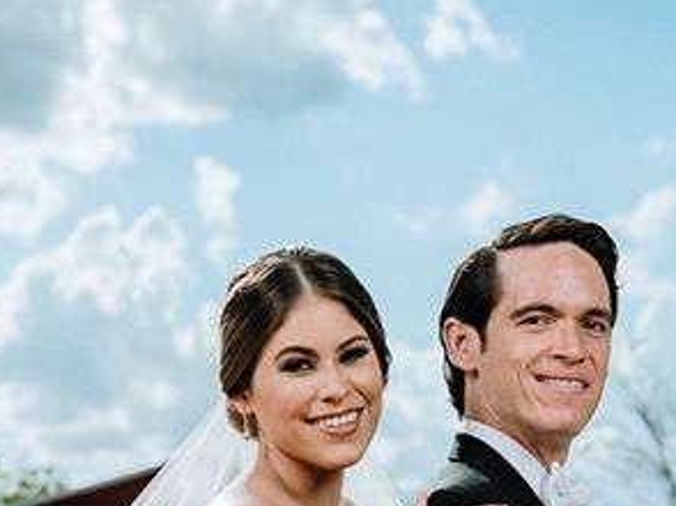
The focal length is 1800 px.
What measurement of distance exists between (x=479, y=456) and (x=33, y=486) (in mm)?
32490

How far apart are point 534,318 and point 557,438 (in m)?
0.21

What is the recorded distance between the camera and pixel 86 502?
21.9 meters

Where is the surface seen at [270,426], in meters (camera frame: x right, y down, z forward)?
(-0.12, 0.31, 3.22)

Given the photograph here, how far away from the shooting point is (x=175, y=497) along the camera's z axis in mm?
3988

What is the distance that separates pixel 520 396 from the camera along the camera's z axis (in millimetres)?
3047

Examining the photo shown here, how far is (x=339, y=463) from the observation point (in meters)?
3.20

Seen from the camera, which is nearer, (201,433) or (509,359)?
(509,359)

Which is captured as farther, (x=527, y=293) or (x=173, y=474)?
(x=173, y=474)

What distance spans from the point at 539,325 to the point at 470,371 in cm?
16

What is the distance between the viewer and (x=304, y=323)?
3.21 meters

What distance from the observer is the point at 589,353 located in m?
3.08

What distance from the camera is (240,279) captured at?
331cm

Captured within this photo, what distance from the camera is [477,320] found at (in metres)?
3.13

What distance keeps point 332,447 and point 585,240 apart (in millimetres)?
568

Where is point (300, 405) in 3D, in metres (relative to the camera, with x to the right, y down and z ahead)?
(-0.07, 0.27, 3.18)

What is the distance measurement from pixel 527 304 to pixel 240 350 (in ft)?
1.74

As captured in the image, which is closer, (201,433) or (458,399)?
(458,399)

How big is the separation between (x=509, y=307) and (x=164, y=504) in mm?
1223

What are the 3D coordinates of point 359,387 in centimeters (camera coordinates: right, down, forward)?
(4, 24, 321)

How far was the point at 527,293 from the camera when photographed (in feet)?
10.1
